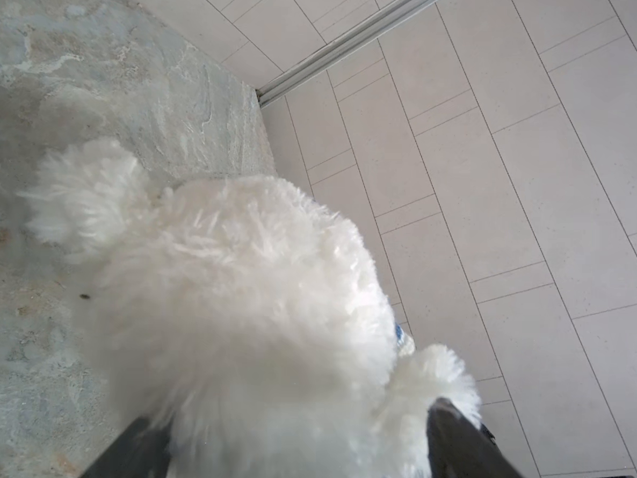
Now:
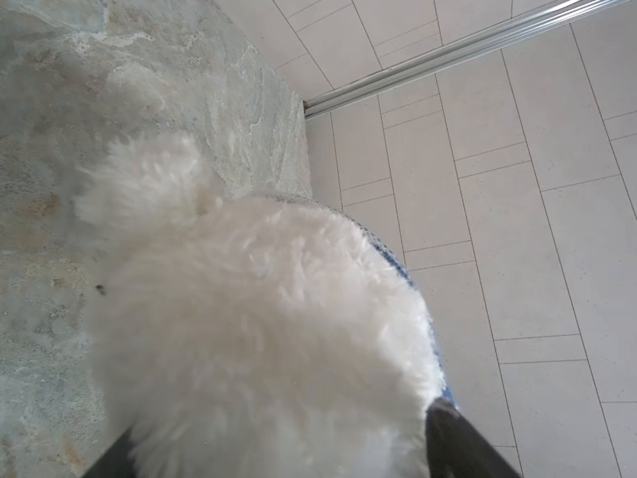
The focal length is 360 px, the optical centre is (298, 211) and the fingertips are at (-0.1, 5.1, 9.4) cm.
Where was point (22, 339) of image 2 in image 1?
out of view
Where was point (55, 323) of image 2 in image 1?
[26, 349]
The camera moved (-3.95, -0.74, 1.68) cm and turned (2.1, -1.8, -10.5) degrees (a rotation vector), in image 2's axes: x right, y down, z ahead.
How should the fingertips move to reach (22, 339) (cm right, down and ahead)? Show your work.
Match in image 1: out of view, so can't triangulate
Estimated depth: about 26.2 cm
Right of the camera: about -20.0 cm
Down from the camera: about 8.6 cm
From the fingertips = (right, down, depth) - fingertips = (-20.0, 8.6, 26.2) - (-0.1, 5.1, 9.4) = (-19.9, 3.5, 16.8) cm
Between the fingers? no
